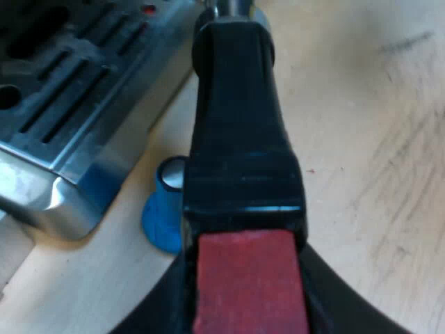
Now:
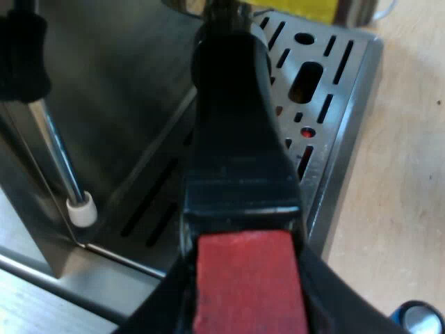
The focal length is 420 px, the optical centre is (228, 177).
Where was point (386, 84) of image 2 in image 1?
out of view
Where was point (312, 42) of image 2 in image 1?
out of view
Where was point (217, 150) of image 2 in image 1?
moved
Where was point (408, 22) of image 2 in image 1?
out of view
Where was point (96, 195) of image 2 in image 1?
out of view
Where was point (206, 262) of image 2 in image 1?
moved
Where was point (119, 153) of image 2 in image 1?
out of view
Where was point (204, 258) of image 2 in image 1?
moved
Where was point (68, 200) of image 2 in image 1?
out of view
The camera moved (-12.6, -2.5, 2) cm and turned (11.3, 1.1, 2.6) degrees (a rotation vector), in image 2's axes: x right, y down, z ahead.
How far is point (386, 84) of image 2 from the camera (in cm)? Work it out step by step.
In image 1: out of view, so can't triangulate
Depth ~ 43.9 cm
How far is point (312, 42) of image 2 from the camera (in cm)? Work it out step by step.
In image 1: out of view, so can't triangulate
Depth ~ 38.2 cm
